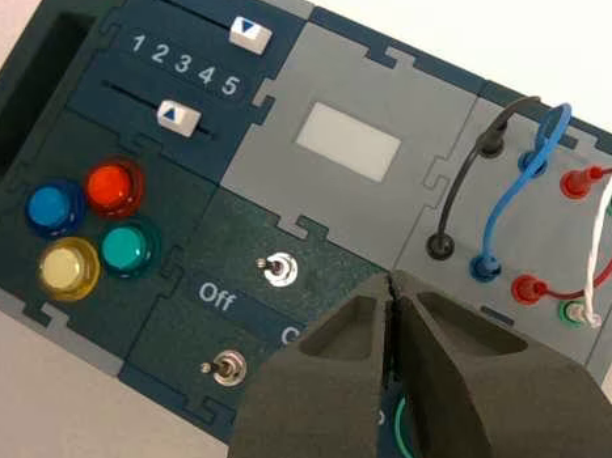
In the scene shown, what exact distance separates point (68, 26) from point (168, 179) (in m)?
0.12

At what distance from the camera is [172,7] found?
30.8 cm

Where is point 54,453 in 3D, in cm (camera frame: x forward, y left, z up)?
(38.4, 16.3, -14.6)

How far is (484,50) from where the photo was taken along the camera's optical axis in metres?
0.36

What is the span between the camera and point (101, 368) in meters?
0.29

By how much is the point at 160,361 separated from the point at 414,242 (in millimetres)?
139

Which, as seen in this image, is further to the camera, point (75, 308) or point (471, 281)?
point (75, 308)

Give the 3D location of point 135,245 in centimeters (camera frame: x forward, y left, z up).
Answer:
(28.7, 8.4, -0.8)

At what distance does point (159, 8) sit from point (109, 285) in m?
0.15

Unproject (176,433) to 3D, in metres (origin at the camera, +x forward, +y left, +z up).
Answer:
(0.371, 0.082, -0.131)

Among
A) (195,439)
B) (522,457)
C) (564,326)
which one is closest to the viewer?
(522,457)

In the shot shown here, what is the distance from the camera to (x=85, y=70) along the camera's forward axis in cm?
31.2

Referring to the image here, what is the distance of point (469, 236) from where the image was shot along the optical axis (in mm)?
267

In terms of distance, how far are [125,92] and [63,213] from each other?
72 millimetres

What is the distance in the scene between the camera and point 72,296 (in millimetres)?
297

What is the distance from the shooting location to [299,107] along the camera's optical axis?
289 mm

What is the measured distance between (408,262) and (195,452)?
0.20m

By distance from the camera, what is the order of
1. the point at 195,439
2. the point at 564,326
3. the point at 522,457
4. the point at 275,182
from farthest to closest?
1. the point at 195,439
2. the point at 275,182
3. the point at 564,326
4. the point at 522,457

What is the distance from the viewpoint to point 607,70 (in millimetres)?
346

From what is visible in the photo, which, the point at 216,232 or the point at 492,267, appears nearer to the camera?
the point at 492,267

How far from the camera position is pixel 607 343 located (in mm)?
251

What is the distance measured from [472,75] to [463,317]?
0.668 ft

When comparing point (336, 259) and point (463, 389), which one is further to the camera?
point (336, 259)
